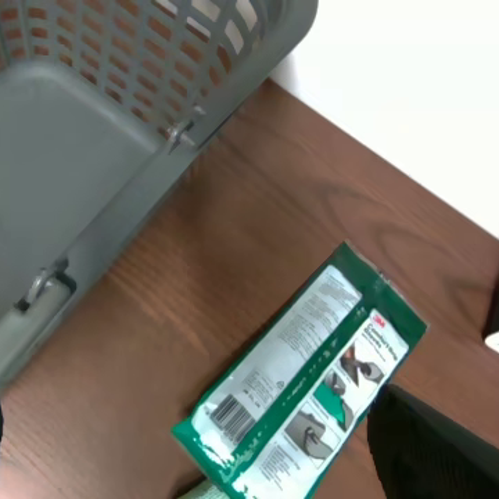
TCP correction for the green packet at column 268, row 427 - 74 mm right, 266 mm down
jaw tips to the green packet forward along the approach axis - 237 mm
